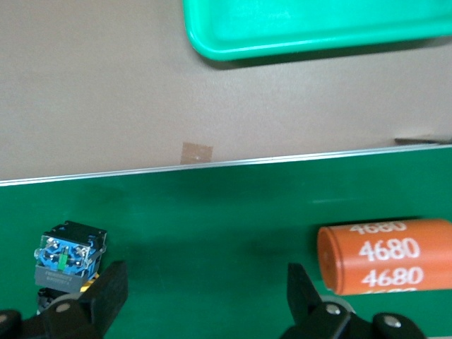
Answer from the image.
### Along the gripper's axis, how far is the green tray @ (227, 30) ahead of the jaws (centimetres)? Tell me briefly.
10.3 centimeters from the fingertips.

### Along the gripper's axis, how far is the orange cylinder ahead of the jaws (centimetres)? Tell me briefly.
0.6 centimeters from the fingertips.

### Which way is the green tray @ (227, 30), left or right of the gripper jaws? Tell me briefly.
Should be right.

### Seen from my wrist camera, is the green tray @ (227, 30) above or below my line, and how far (centimetres)? Answer in a sentence.
Shift 17.7 centimeters up to line up.

### State the up/down offset of the orange cylinder from the gripper's pointing line in the gripper's frame. Measure in centimetres. Tell me briefly.
0.5 centimeters up in the wrist view.

### The orange cylinder, left of the hand or right of it? Tell me briefly.
Right, judging by the image.

